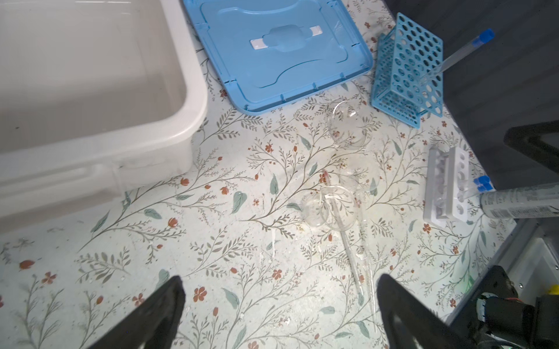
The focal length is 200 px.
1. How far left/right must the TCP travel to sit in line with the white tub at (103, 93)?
Around 24 cm to the left.
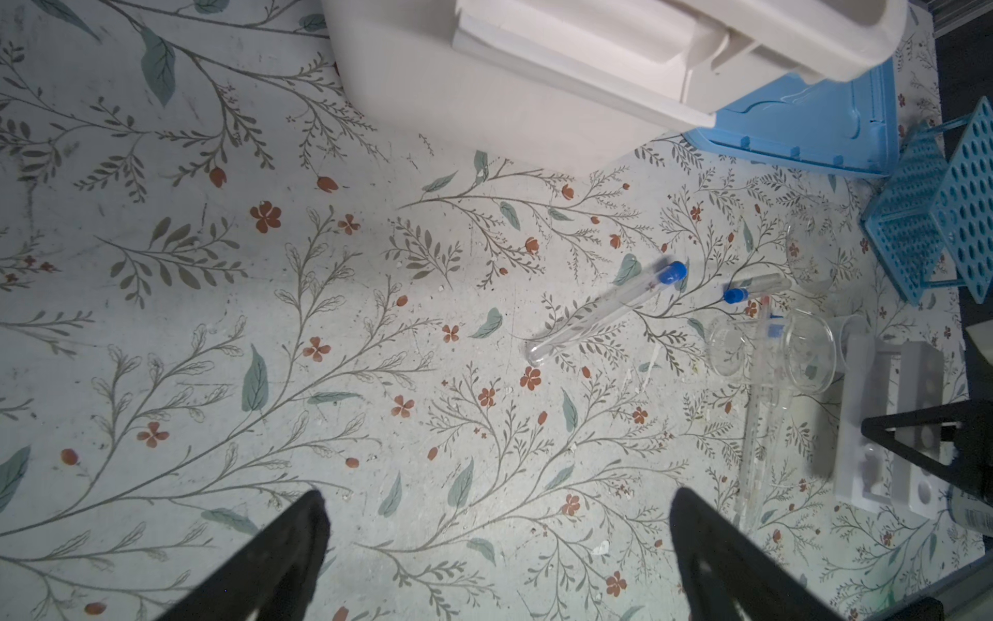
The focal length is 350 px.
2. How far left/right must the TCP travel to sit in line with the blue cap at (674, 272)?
Around 15 cm to the right.
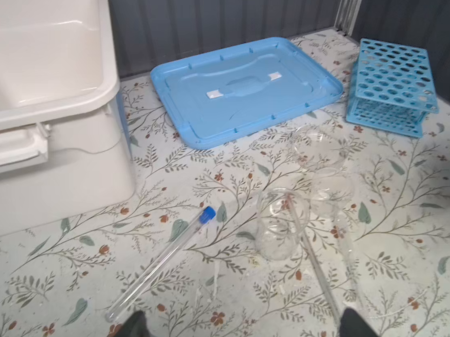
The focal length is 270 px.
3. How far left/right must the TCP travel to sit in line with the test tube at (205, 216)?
Around 4 cm to the left.
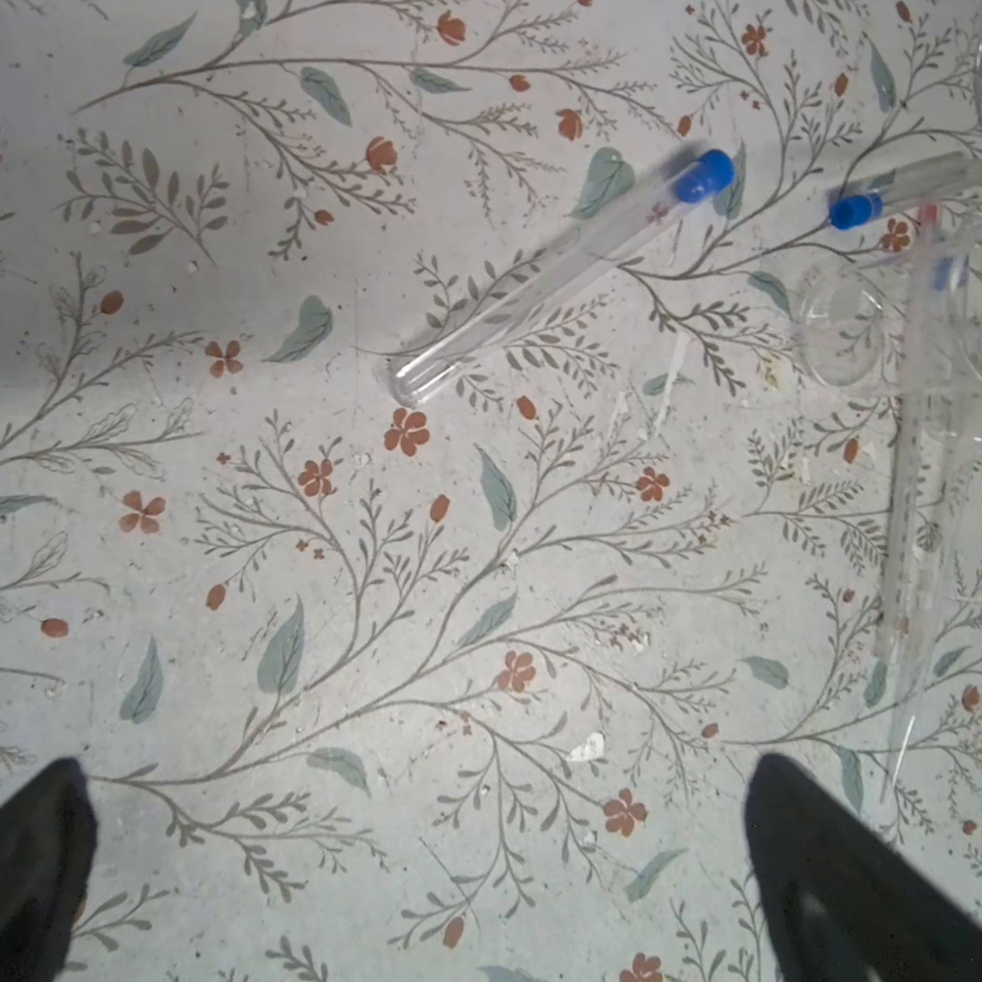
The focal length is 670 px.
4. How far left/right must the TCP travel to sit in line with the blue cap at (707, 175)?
Around 12 cm to the right.
